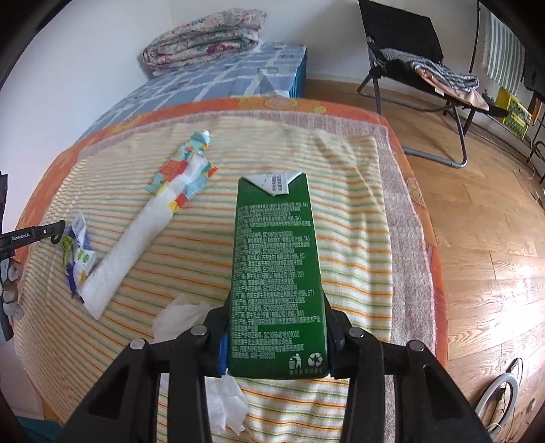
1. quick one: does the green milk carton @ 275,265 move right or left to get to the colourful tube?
left
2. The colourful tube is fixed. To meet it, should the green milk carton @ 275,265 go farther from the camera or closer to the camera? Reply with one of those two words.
farther
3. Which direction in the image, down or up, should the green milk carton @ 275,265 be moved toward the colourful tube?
up
